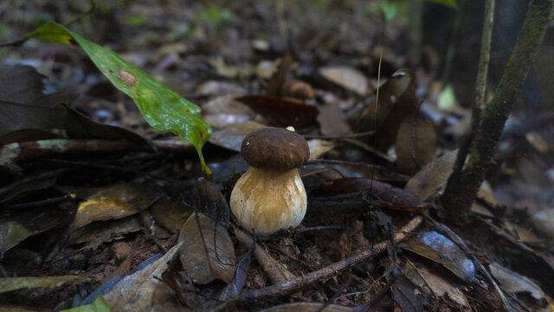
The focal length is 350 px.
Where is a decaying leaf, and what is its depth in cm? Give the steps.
Position in the image: (377, 191)
Edges: (321, 185), (426, 205)
Size in the image = √((426 − 321)² + (205 − 185)²) = 107 px
True size ≈ 8.6 cm
Distance from the camera = focal length × true size / size in the image = 350 × 8.6 / 107 = 28.1 cm
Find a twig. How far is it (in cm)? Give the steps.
Position in the image: (327, 269)
Edges: (242, 304), (421, 223)
Size in the image = √((421 − 242)² + (304 − 223)²) = 196 px
True size ≈ 12.5 cm
Distance from the camera = focal length × true size / size in the image = 350 × 12.5 / 196 = 22.3 cm
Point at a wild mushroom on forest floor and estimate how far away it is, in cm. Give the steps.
Position in the image: (271, 181)
Edges: (262, 235), (280, 128)
Size in the image = √((280 − 262)² + (235 − 128)²) = 109 px
True size ≈ 7.8 cm
Distance from the camera = focal length × true size / size in the image = 350 × 7.8 / 109 = 25.0 cm
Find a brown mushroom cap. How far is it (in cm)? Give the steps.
Position in the image: (274, 149)
Edges: (241, 147), (309, 151)
Size in the image = √((309 − 241)² + (151 − 147)²) = 68 px
True size ≈ 4.8 cm
Distance from the camera = focal length × true size / size in the image = 350 × 4.8 / 68 = 24.7 cm
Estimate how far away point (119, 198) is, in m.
0.275
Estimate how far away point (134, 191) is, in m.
0.284
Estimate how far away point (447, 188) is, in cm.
29.9
